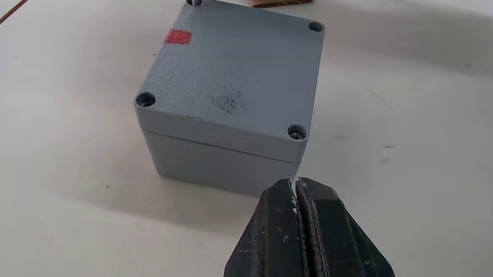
Q: width of the lid at x=234, y=65?
A: 70 millimetres
Q: depth from camera for the grey box at x=218, y=158
A: 155 millimetres
Q: Before I do anything, I need to know how wide the grey box at x=218, y=158 is.
A: 71 millimetres
Q: What is the depth value of the lid at x=234, y=65?
A: 153 millimetres
